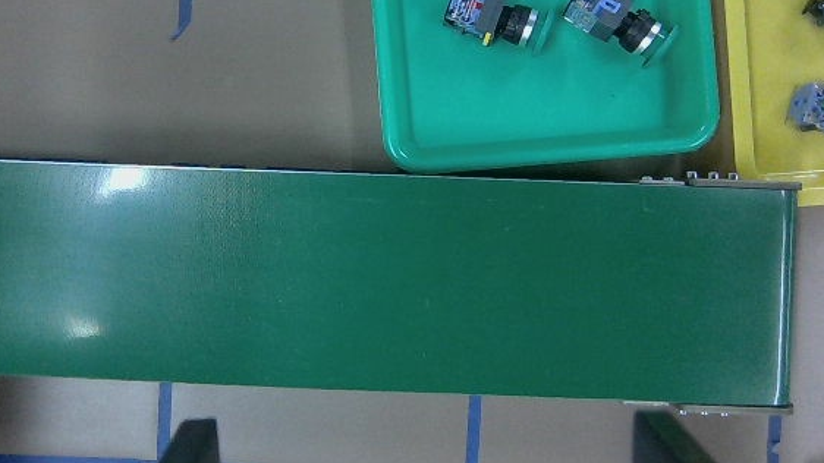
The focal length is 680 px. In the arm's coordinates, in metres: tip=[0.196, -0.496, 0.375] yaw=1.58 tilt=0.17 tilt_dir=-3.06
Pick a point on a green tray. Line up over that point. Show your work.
Green tray: at (543, 119)
Going straight down, the gripper lands at: (397, 293)
Gap right in the picture ≈ 0.119 m
Gap up in the picture ≈ 0.127 m
Picture right, in the arm's axes = (cos(yaw), sin(yaw)) = (cos(1.58), sin(1.58)) = (-0.009, 1.000)
Picture up, in the arm's axes = (-sin(yaw), cos(yaw)) = (-1.000, -0.009)
Move = gap right × picture right + gap up × picture up = 0.119 × (-0.009, 1.000) + 0.127 × (-1.000, -0.009) = (-0.128, 0.118) m
Goal = tip + move = (0.196, -0.496) + (-0.128, 0.118) = (0.068, -0.378) m
Distance to move = √((-0.128)² + 0.118²) = 0.174 m
Lined up before moving (within 0.02 m)? 0.174 ≥ 0.02, so no
